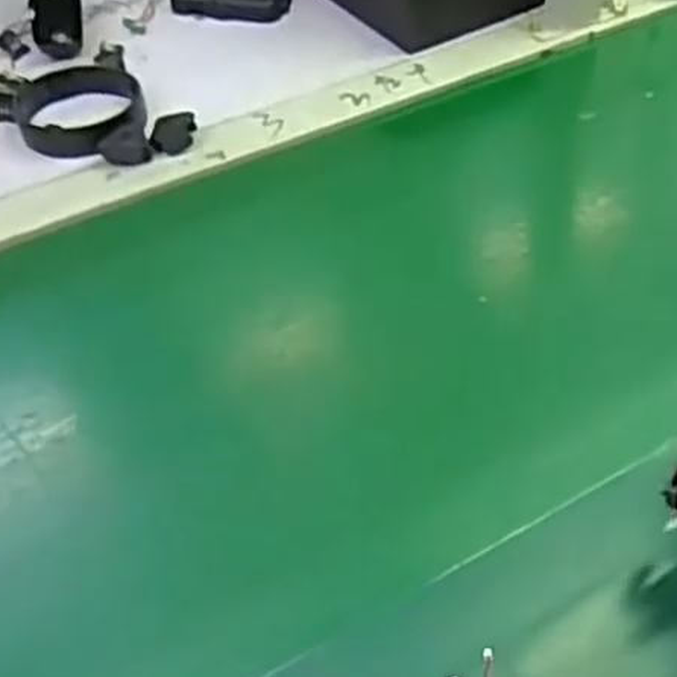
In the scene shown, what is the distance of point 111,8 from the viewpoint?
947mm

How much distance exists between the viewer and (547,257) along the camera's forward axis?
1.053m

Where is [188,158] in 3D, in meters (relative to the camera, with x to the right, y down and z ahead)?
(-0.111, -0.134, 0.774)

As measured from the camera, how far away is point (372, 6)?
876 mm

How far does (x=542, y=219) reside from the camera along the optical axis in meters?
1.027

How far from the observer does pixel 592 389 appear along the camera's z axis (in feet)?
3.673

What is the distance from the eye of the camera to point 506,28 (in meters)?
0.884

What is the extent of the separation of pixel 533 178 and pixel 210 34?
342 millimetres

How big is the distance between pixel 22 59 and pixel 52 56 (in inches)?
0.99

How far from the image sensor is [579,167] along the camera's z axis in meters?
0.989

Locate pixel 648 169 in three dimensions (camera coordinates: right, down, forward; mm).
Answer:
(352, -188, 1078)

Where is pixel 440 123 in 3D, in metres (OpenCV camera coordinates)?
(0.103, -0.203, 0.950)

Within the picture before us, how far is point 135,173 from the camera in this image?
0.769 m

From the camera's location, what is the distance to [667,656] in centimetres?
45.0
